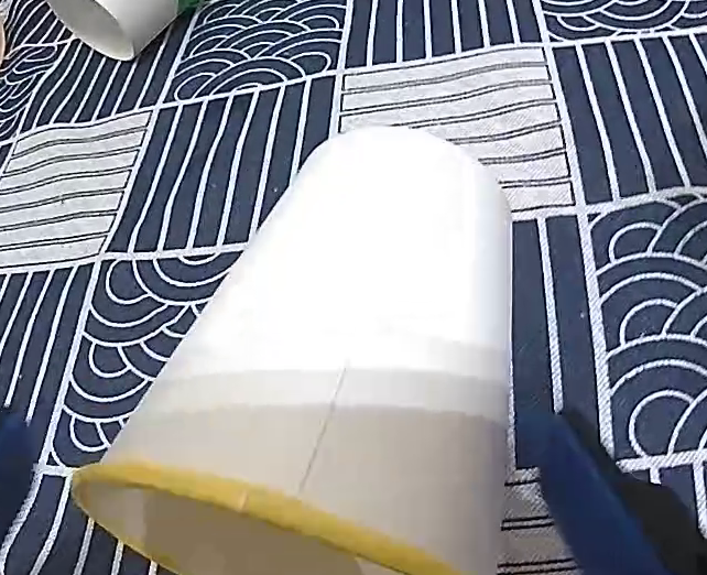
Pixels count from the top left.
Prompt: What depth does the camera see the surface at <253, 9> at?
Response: 28.0 centimeters.

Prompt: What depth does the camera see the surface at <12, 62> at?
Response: 31.1 centimeters.

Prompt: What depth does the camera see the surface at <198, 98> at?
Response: 25.3 centimeters.

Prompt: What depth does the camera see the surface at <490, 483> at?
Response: 10.4 centimeters.

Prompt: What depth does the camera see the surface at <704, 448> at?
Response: 13.9 centimeters.

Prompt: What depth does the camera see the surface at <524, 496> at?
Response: 14.5 centimeters.

